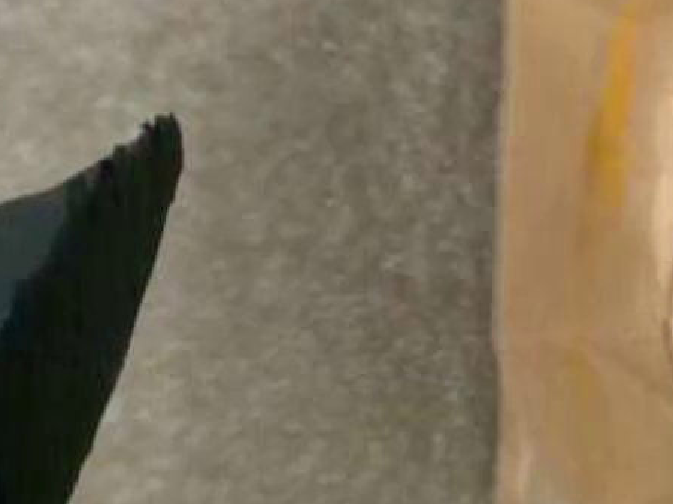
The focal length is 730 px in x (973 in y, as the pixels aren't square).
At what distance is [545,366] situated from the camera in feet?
0.789

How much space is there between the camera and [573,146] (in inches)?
9.57

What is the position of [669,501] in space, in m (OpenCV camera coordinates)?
(0.111, 0.063, 0.236)

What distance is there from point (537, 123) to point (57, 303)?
187 mm

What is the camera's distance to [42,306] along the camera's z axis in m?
0.086

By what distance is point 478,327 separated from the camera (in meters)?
0.246

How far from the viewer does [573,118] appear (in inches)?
9.58

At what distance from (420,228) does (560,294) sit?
0.166 feet

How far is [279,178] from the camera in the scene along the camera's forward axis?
251 mm

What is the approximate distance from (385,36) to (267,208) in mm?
61

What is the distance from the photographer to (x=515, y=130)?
242mm

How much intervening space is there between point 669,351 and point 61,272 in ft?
0.685

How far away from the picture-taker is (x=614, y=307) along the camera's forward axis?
0.242 meters

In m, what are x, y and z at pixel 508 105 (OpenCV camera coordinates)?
(0.060, -0.038, 0.245)

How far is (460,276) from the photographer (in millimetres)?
247

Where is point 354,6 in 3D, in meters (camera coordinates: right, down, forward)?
(0.007, -0.065, 0.255)

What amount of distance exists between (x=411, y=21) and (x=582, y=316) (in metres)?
0.098

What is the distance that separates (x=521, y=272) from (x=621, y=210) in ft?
0.130
